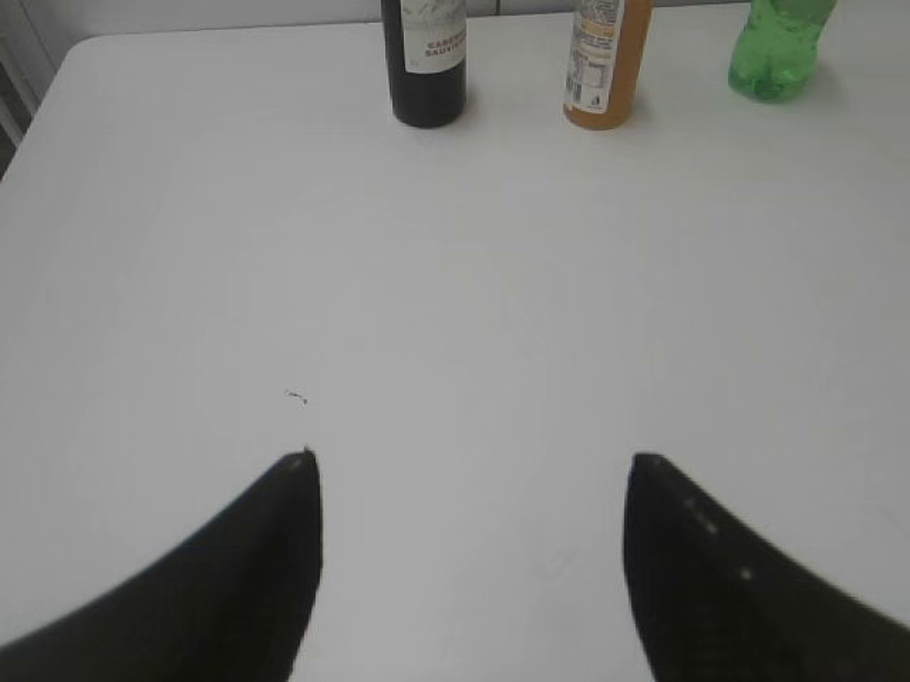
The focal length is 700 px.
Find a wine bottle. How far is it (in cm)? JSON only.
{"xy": [424, 29], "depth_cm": 48.3}
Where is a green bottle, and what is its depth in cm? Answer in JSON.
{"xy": [775, 56], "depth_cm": 53.4}
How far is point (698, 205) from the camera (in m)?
0.491
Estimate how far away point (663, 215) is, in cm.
48.4
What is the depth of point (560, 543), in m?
0.336
